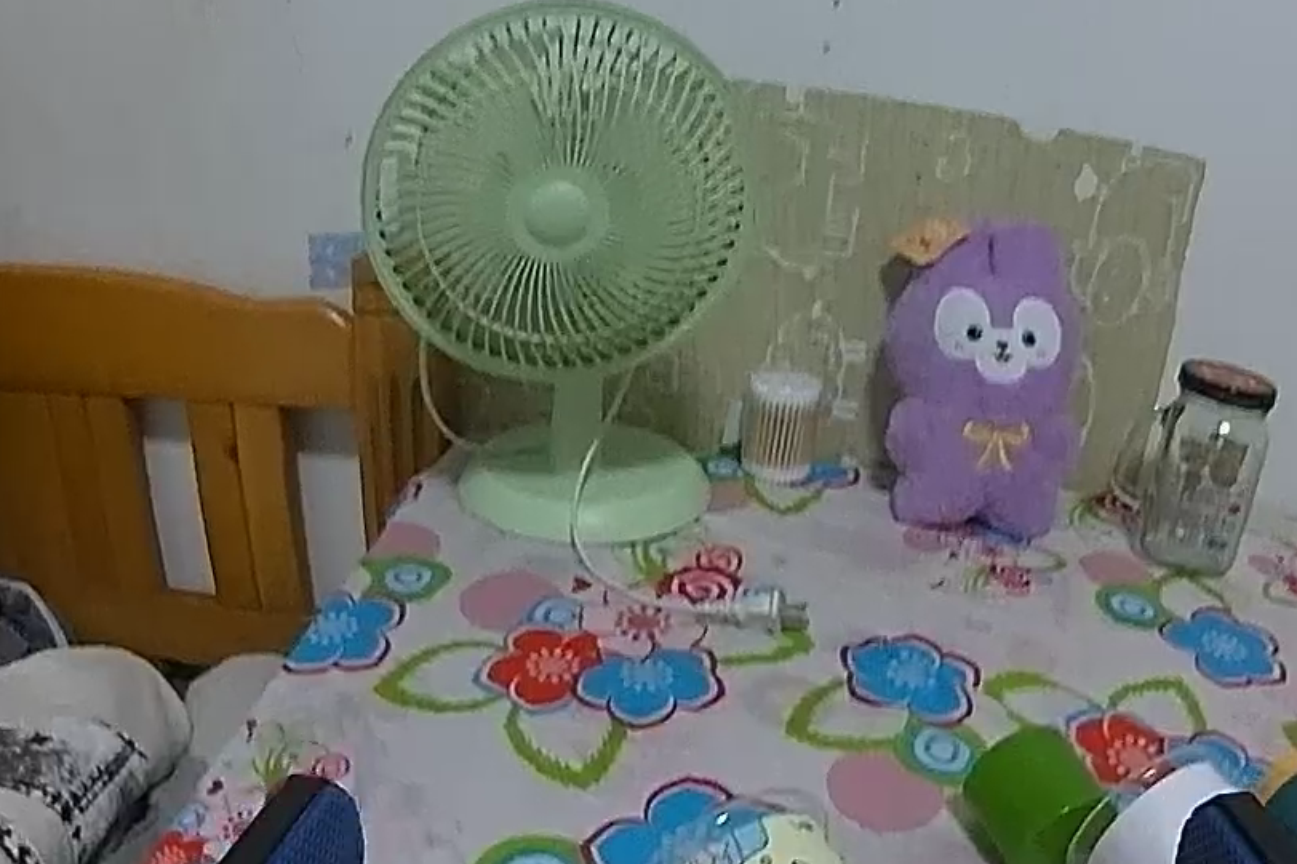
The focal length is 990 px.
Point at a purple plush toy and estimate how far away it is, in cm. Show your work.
Pixel: (989, 320)
Endpoints: (978, 518), (987, 223)
Size in pixels = √((987 - 978)² + (518 - 223)²) = 295 px
Physical size ≈ 21.3 cm
Depth = focal length · physical size / size in pixels = 990 · 21.3 / 295 = 71.5 cm
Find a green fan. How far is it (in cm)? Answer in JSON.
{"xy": [554, 176], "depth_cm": 47.9}
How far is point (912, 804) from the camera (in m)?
0.422
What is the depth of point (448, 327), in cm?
53.3
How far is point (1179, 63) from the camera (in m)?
0.649
